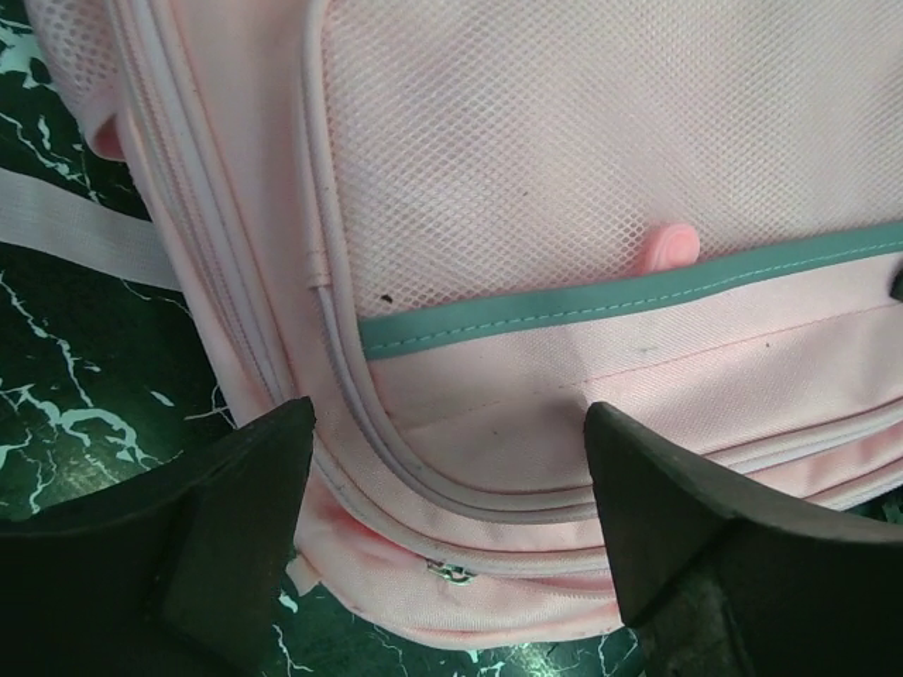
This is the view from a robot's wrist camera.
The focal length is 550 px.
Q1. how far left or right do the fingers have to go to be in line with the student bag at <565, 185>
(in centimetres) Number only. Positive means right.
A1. 2.9

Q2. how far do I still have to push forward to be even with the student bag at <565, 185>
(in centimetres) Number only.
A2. 3.6

